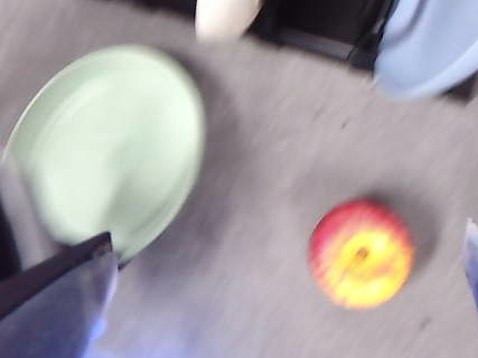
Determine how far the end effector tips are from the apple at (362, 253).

My estimate: 205 mm.

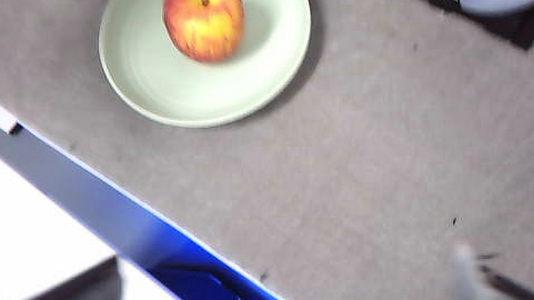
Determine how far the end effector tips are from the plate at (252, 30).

My estimate: 389 mm.

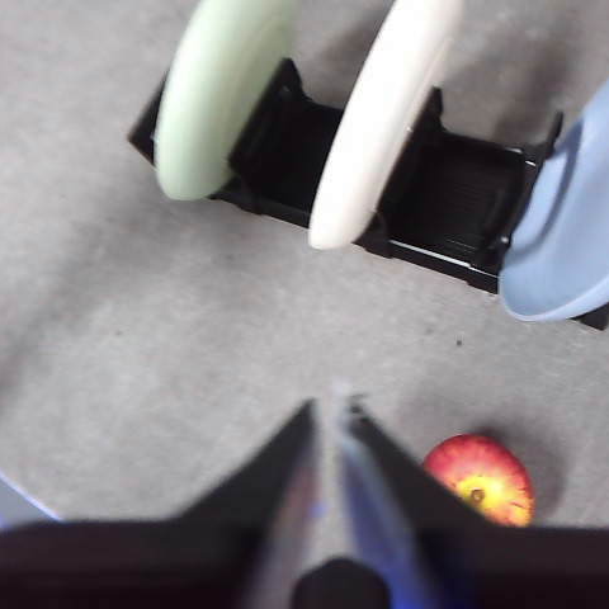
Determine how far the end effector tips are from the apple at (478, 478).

My estimate: 228 mm.

